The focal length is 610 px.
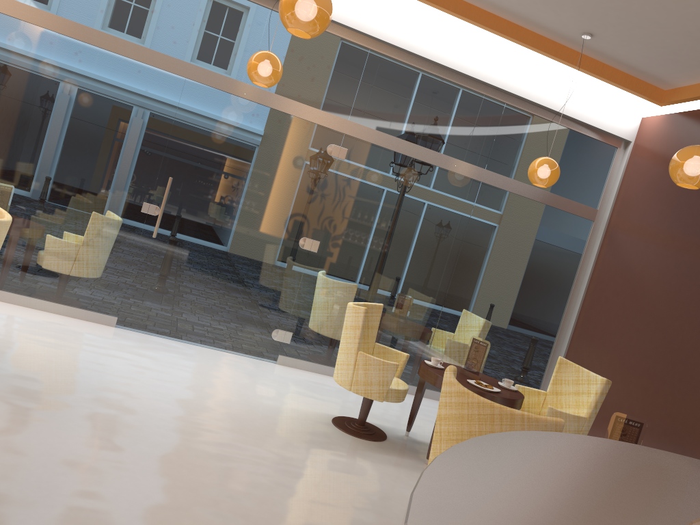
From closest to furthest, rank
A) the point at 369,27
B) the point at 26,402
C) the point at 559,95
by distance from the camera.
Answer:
1. the point at 26,402
2. the point at 369,27
3. the point at 559,95

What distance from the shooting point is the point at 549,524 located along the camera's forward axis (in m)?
1.18

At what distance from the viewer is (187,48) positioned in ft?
18.9

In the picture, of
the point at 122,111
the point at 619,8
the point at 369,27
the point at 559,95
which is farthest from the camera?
the point at 559,95

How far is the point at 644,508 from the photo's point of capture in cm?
146

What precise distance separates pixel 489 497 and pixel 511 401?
3.59m

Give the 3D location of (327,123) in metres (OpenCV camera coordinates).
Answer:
(-0.23, -1.42, 6.18)

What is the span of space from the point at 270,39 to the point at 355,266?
2.44 metres

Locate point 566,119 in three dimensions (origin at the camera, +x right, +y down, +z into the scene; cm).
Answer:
(245, -162, 688)

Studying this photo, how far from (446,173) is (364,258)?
1286mm

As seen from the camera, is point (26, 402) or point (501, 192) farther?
point (501, 192)

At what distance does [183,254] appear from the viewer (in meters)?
5.98

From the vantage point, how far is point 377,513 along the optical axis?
3573mm

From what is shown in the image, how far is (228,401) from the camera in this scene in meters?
4.74

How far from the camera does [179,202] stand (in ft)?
19.4

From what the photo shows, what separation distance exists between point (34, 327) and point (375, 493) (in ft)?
10.6

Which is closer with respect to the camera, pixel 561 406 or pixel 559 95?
pixel 561 406

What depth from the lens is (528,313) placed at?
708cm

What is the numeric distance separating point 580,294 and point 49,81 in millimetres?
6052

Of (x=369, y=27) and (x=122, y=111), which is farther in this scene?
(x=369, y=27)

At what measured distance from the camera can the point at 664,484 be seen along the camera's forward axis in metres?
1.74

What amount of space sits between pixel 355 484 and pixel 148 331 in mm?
3001

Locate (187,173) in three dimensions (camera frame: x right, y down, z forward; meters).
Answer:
(-1.58, -0.87, 5.89)
